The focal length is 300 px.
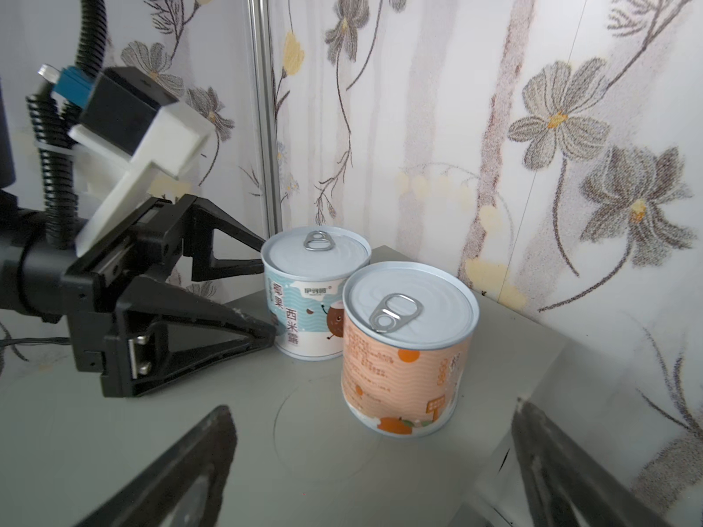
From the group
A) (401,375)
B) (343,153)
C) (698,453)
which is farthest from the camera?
(343,153)

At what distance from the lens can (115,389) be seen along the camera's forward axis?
0.175 metres

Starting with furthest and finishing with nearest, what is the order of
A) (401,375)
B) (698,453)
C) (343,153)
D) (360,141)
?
(343,153)
(360,141)
(698,453)
(401,375)

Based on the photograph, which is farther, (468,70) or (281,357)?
(468,70)

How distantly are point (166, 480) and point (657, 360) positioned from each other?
0.397 m

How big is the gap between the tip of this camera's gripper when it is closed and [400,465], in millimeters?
77

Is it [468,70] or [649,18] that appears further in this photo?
[468,70]

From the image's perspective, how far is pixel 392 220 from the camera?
505mm

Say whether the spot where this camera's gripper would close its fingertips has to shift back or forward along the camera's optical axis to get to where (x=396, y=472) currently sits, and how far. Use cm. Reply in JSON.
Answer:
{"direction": "forward", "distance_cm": 5.4}

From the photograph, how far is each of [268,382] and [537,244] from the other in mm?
316

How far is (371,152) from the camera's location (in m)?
0.502

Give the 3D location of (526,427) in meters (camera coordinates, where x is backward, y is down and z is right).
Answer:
(-0.085, 0.045, 0.052)

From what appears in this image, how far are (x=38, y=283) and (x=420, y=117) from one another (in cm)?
41.1

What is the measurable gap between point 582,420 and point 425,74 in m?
0.451

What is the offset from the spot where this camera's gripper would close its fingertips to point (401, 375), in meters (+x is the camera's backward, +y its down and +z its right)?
(-0.049, 0.004, 0.019)

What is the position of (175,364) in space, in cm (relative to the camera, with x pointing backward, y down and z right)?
(-18.6, 5.5, -10.2)

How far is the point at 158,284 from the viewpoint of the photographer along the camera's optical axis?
166 mm

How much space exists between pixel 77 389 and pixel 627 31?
471 millimetres

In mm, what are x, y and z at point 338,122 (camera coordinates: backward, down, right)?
(-546, -245, -21)

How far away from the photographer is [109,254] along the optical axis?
0.178 m

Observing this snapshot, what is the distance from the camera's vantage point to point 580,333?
1.048 ft

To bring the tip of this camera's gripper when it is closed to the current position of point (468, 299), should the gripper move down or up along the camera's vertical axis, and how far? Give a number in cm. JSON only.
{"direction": "up", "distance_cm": 2.8}

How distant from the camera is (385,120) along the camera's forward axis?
1.507ft

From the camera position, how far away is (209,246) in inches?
9.97

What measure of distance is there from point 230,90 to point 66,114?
58.7 cm

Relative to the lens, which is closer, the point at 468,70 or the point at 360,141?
the point at 468,70

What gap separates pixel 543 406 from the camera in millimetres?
370
